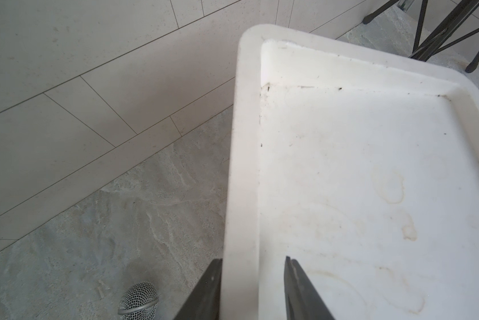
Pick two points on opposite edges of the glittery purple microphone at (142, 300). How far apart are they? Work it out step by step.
Physical span: about 4.8 cm
Opposite edges: (121, 300), (158, 300)
Apparent span = 158 - 121 = 37 px
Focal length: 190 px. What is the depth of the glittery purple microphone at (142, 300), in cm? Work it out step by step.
Depth = focal length * physical span / apparent span = 190 * 4.8 / 37 = 24.6 cm
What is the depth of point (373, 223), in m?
0.120
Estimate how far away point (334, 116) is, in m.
0.145
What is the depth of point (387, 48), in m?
0.520
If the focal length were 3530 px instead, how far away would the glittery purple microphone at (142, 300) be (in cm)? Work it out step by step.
Depth = focal length * physical span / apparent span = 3530 * 4.8 / 37 = 457.9 cm
